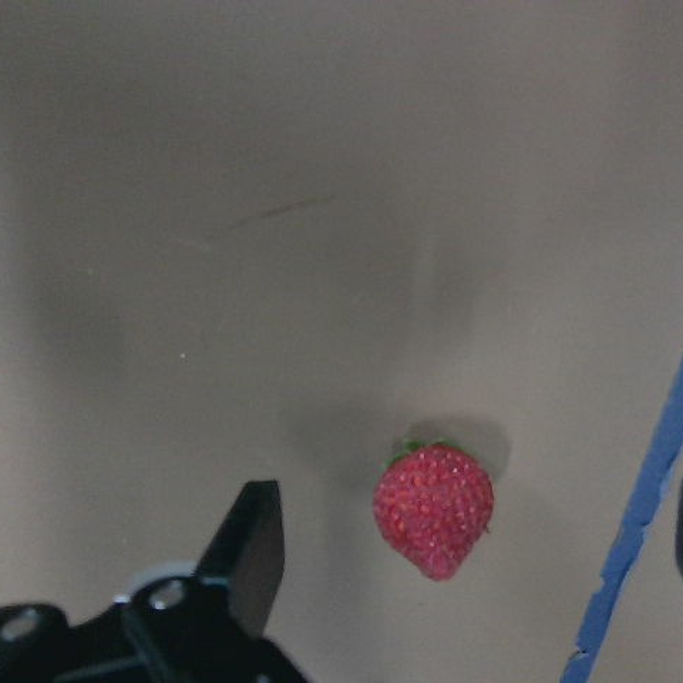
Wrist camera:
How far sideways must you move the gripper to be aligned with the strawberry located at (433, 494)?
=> Left: 11 mm.
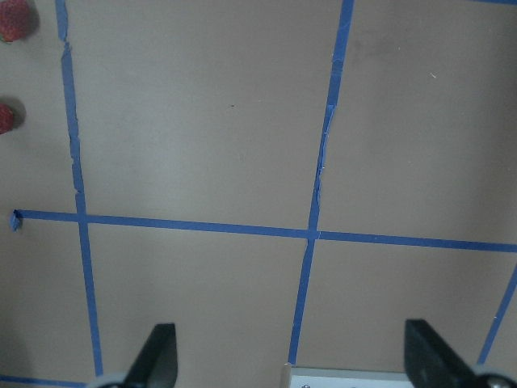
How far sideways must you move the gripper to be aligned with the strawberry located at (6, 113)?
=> Left: 244 mm.
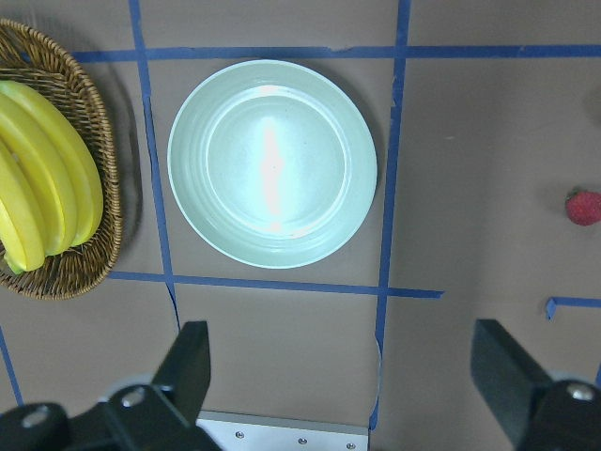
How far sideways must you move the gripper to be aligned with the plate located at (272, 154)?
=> Left: 51 mm.
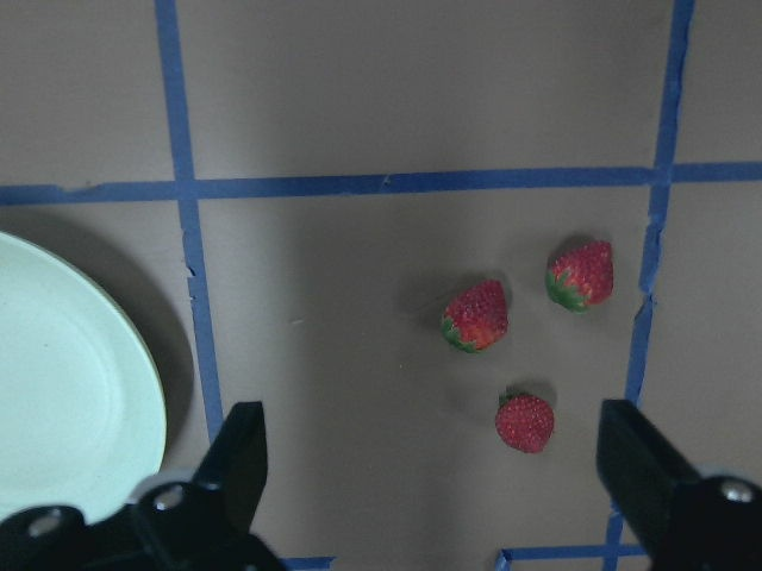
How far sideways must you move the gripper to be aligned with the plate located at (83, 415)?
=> Left: 182 mm.
